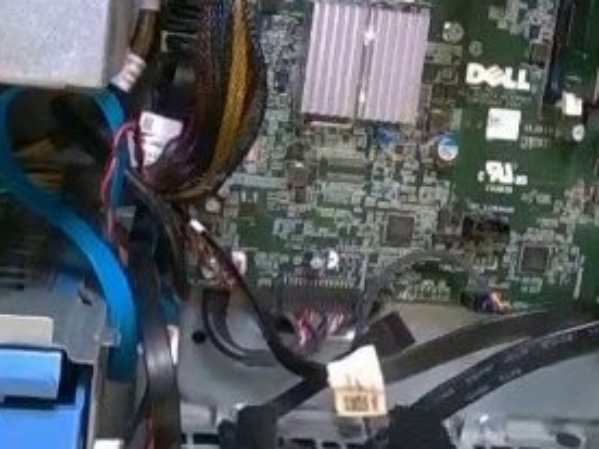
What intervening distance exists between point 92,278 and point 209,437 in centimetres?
13.3

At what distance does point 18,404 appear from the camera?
0.187 metres

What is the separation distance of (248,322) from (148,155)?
3.65 inches

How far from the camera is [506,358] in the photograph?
205mm

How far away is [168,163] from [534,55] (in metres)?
0.154

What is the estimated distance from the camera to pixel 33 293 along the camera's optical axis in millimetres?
201

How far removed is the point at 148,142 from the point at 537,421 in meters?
0.217

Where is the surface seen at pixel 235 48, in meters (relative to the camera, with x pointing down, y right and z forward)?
(-0.048, -0.018, 0.234)

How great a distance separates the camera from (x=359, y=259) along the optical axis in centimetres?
33.5

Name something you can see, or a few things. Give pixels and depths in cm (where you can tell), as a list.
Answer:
- motherboard (441, 81): 32.4 cm
- blue cable (107, 272)
- white tag (354, 387): 21.8 cm

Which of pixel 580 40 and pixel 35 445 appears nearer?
pixel 35 445

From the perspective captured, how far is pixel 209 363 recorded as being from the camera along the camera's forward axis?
0.342m

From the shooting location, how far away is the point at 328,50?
30.8 centimetres

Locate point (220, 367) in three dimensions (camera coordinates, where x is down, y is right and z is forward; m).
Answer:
(0.056, -0.032, 0.343)

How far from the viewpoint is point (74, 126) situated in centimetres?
24.7

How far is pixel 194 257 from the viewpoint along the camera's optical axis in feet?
1.046

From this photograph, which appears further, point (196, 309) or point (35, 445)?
point (196, 309)
